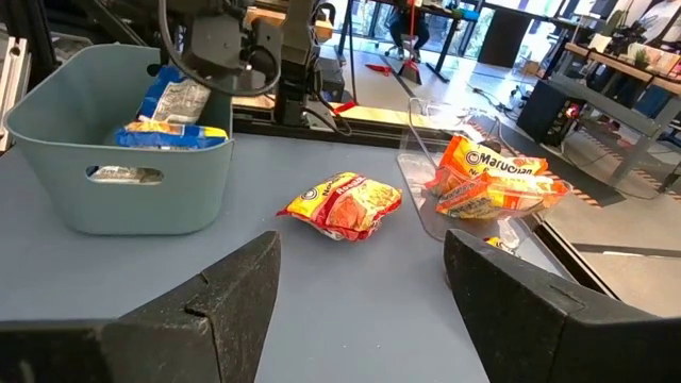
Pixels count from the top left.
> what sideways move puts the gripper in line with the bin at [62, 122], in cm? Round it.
left by 30 centimetres
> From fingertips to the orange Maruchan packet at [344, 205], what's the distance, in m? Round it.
0.28 metres
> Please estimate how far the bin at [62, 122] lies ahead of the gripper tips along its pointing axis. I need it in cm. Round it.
27 centimetres
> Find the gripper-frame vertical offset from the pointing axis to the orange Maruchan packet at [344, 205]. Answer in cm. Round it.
down by 10 centimetres
